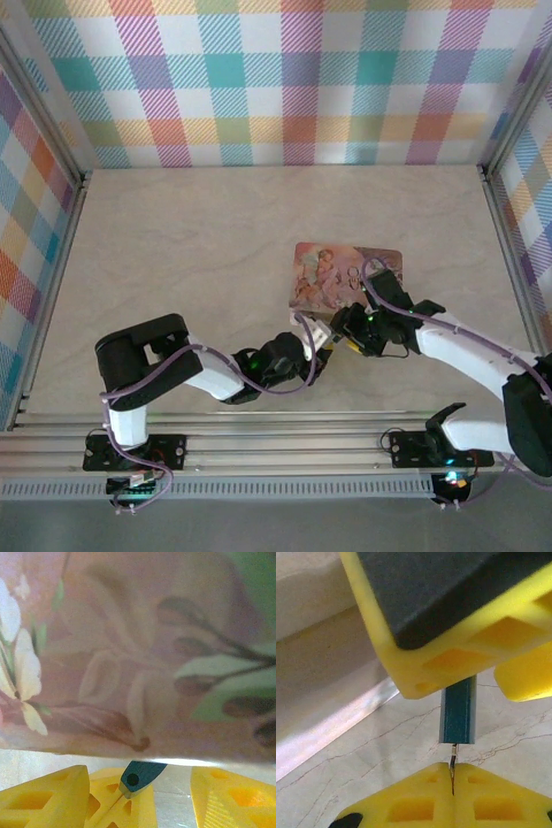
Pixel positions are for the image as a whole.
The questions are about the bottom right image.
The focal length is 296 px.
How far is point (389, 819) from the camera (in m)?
0.07
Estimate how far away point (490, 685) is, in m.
0.16
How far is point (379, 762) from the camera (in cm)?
12.6
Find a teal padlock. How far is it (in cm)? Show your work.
Position in the image: (457, 711)
Edge pixels: (439, 734), (474, 735)
Apparent size = sqrt((474 - 439)**2 + (735 - 734)**2) = 35 px
Physical size ~ 1.1 cm
Distance from the camera = focal length * physical size / apparent size = 296 * 1.1 / 35 = 9.3 cm
